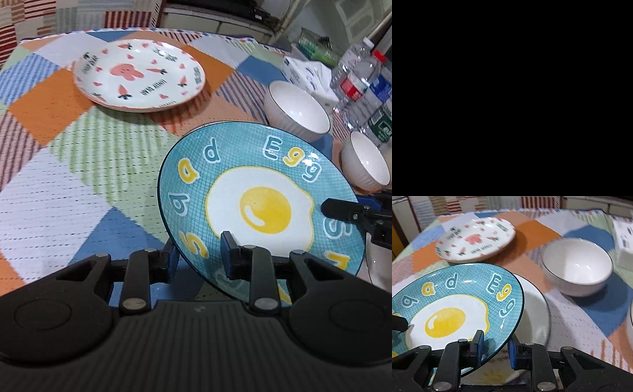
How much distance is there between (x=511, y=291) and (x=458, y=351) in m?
0.103

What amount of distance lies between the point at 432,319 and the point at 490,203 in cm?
127.4

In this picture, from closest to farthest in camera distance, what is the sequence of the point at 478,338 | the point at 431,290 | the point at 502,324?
the point at 478,338 → the point at 502,324 → the point at 431,290

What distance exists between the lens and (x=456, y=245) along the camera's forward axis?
42.8 cm

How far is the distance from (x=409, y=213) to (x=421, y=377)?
185.7 centimetres

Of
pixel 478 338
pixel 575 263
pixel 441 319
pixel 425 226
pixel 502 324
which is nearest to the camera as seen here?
pixel 478 338

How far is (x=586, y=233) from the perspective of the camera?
1.354 feet

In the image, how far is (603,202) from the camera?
101.1 cm

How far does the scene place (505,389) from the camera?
0.058 m

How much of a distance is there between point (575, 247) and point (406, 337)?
30.1 centimetres

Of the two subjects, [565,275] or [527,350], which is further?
[565,275]

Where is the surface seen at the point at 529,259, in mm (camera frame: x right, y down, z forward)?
(36, -71, 363)

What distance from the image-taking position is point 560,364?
0.288ft

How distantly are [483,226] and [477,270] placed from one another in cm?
29.0

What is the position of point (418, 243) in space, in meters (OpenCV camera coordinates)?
(-0.301, -0.167, 0.497)

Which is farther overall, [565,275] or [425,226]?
[425,226]

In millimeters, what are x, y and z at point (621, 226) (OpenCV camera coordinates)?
(260, -156, 334)

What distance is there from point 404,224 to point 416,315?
183.8 cm

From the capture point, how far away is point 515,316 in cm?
15.3

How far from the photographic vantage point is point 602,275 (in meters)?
0.258

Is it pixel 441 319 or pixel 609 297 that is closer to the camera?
pixel 441 319

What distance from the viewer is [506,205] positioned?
1.223 m

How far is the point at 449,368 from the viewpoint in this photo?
0.067 meters
